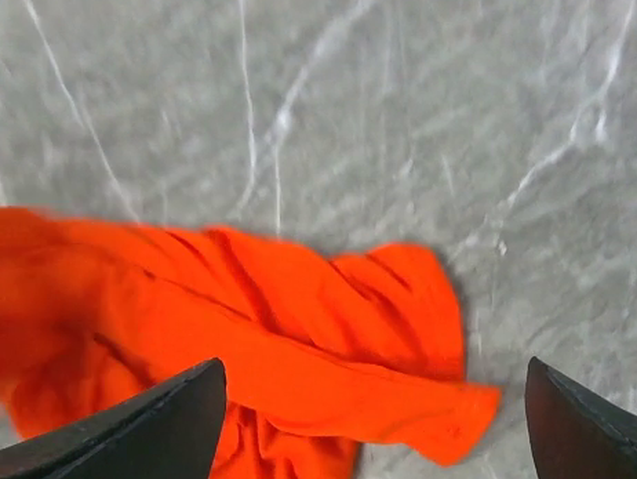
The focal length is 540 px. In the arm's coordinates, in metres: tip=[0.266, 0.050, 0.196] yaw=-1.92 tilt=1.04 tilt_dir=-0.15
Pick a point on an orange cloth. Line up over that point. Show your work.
Orange cloth: pixel (69, 314)
Spot straight below the gripper: (485, 377)
Gap right in the picture ≈ -0.287 m
Gap up in the picture ≈ 0.043 m
Picture right, in the arm's axes = (cos(yaw), sin(yaw)) = (cos(-1.92), sin(-1.92)) = (-0.342, -0.940)
Picture up, in the arm's axes = (-sin(yaw), cos(yaw)) = (0.940, -0.342)
Move = gap right × picture right + gap up × picture up = -0.287 × (-0.342, -0.940) + 0.043 × (0.940, -0.342) = (0.139, 0.255) m
Target = tip + move = (0.266, 0.050) + (0.139, 0.255) = (0.405, 0.305) m
Distance to move = √(0.139² + 0.255²) = 0.290 m
Lined up before moving (within 0.02 m)? 0.290 ≥ 0.02, so no
